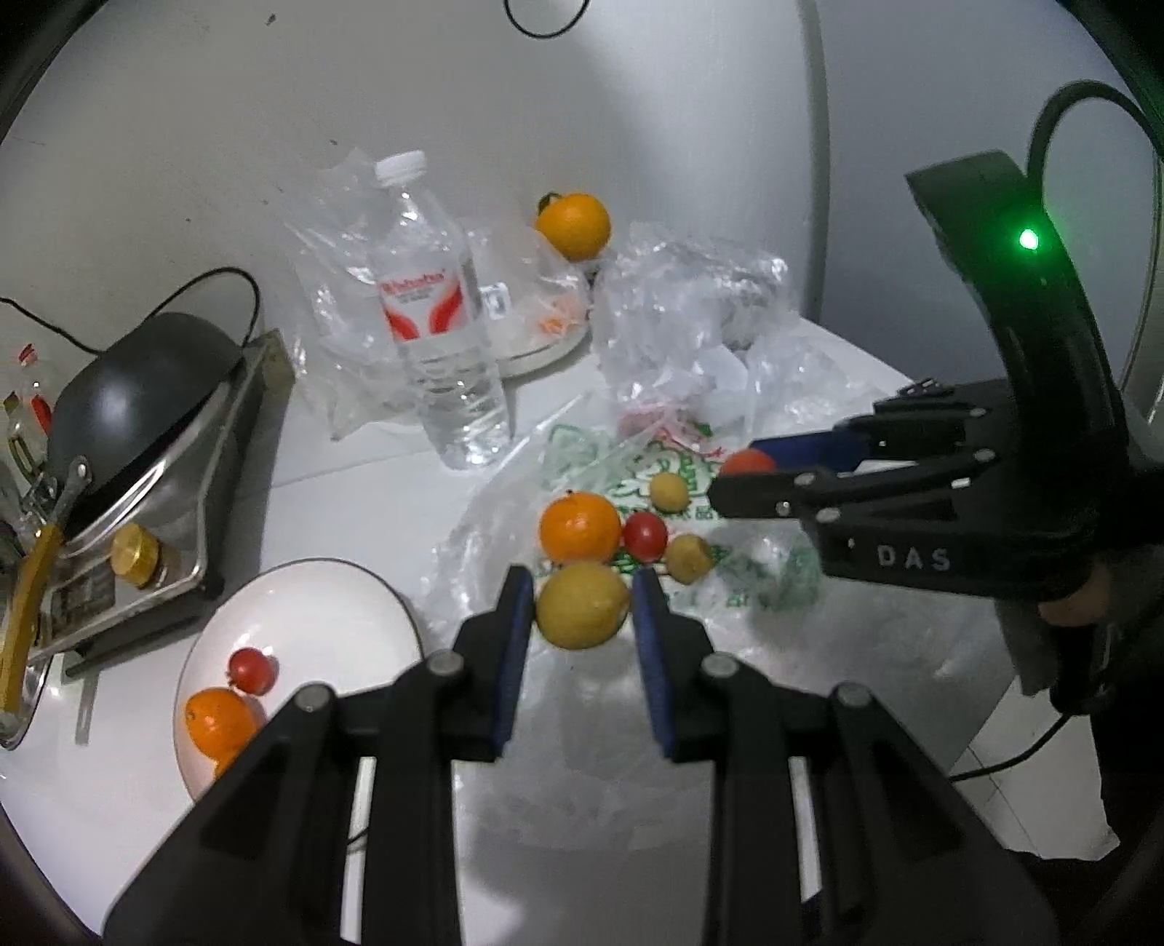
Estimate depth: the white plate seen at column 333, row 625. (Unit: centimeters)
22.0 centimeters
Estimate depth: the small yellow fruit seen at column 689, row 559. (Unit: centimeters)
22.5 centimeters
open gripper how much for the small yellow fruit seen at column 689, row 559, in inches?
1.0 inches
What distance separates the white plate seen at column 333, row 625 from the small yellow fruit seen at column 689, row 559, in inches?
8.1 inches
